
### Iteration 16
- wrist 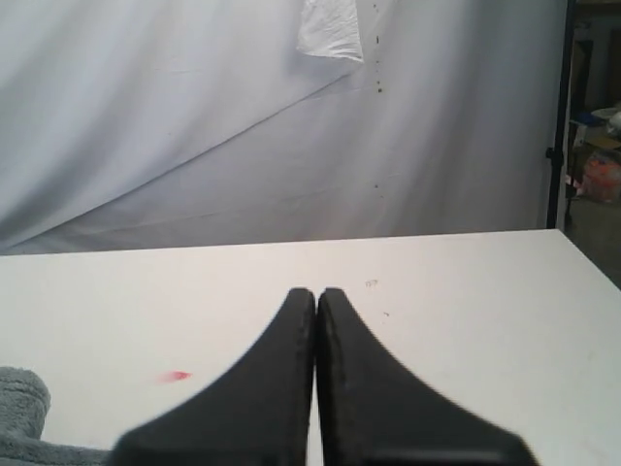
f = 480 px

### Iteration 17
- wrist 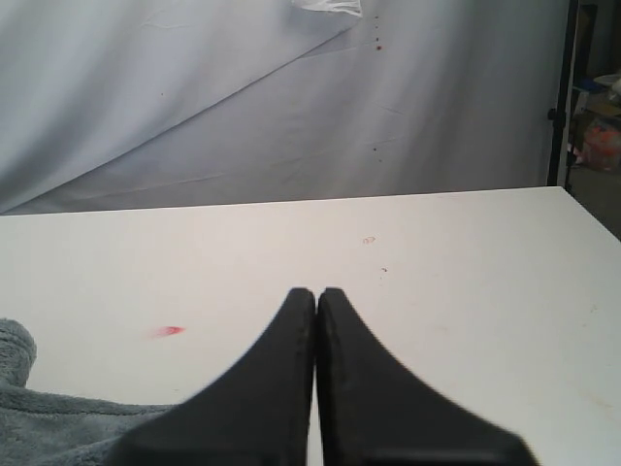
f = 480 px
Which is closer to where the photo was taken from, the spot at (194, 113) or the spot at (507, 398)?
spot at (507, 398)

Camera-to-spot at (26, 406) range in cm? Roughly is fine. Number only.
31

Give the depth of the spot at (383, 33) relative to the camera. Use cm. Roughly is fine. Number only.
111

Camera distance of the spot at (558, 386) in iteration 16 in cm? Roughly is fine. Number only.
42

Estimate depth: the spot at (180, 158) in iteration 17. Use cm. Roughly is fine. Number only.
122

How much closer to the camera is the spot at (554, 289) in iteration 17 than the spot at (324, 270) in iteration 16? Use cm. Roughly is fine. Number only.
17

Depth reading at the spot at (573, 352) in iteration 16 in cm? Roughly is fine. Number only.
46

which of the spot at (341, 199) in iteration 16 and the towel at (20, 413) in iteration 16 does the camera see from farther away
spot at (341, 199) in iteration 16

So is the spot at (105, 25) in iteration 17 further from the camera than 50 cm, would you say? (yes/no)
yes

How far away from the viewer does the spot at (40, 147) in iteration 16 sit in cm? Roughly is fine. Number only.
120

